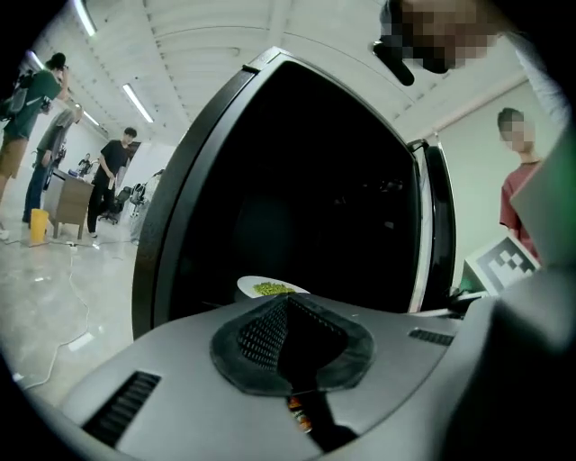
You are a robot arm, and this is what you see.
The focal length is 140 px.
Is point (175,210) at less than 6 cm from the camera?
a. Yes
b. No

b. No

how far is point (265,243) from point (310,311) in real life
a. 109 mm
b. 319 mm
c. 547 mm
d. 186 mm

b. 319 mm

